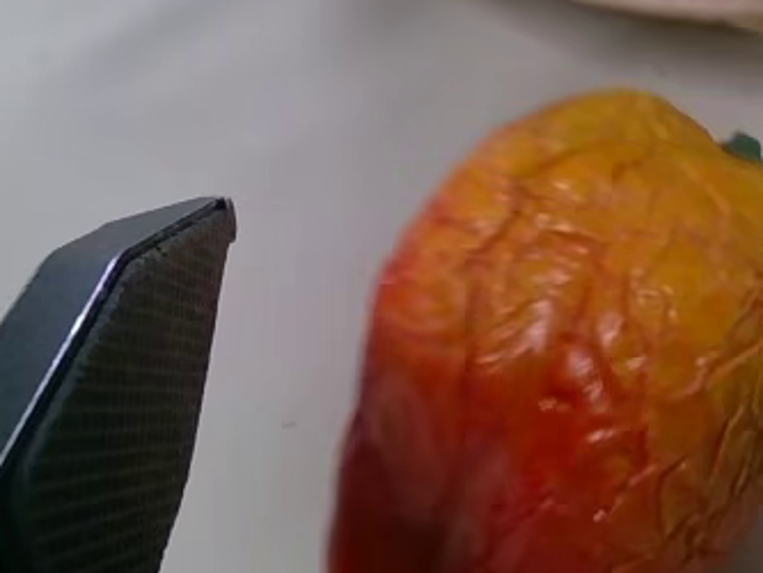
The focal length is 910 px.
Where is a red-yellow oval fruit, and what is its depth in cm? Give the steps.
Pixel: (619, 328)
Endpoints: (384, 271), (740, 538)
Apparent size = √((740 - 384)² + (538 - 271)²) = 445 px
Real size ≈ 4.4 cm
Distance = focal length · real size / apparent size = 910 · 4.4 / 445 = 9.0 cm
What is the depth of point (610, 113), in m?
0.104
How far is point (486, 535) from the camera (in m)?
0.084
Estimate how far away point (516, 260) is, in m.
0.090
